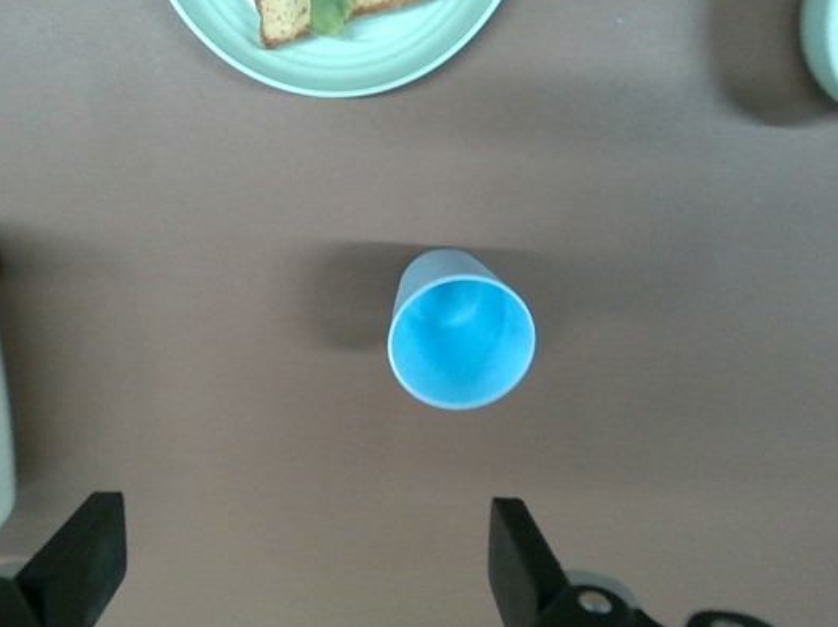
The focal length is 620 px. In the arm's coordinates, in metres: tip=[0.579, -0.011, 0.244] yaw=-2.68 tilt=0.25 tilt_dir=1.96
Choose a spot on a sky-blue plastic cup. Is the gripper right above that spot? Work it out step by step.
Sky-blue plastic cup: at (462, 331)
Spot straight below the gripper: (337, 267)
Offset right in the picture ~ 0.080 m
Offset up in the picture ~ -0.042 m
Picture right, in the arm's axes = (cos(yaw), sin(yaw)) = (cos(-2.68), sin(-2.68)) = (-0.895, -0.445)
Picture up, in the arm's axes = (-sin(yaw), cos(yaw)) = (0.445, -0.895)
Move = offset right * picture right + offset up * picture up = 0.080 * (-0.895, -0.445) + (-0.042) * (0.445, -0.895) = (-0.090, 0.002) m
Target = tip + move = (0.579, -0.011) + (-0.090, 0.002) = (0.489, -0.009) m
Length of the move = sqrt((-0.090)**2 + 0.002**2) = 0.090 m
Lined up (within 0.02 m)? 0.090 >= 0.02, so no
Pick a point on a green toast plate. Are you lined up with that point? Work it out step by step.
Green toast plate: at (387, 50)
Spot straight below the gripper: (337, 267)
Offset right in the picture ~ 0.031 m
Offset up in the picture ~ 0.130 m
Picture right, in the arm's axes = (cos(yaw), sin(yaw)) = (cos(-2.68), sin(-2.68)) = (-0.895, -0.445)
Picture up, in the arm's axes = (-sin(yaw), cos(yaw)) = (0.445, -0.895)
Move = offset right * picture right + offset up * picture up = 0.031 * (-0.895, -0.445) + 0.130 * (0.445, -0.895) = (0.030, -0.130) m
Target = tip + move = (0.579, -0.011) + (0.030, -0.130) = (0.609, -0.141) m
Length of the move = sqrt(0.030**2 + (-0.130)**2) = 0.133 m
Lined up (within 0.02 m)? 0.133 >= 0.02, so no
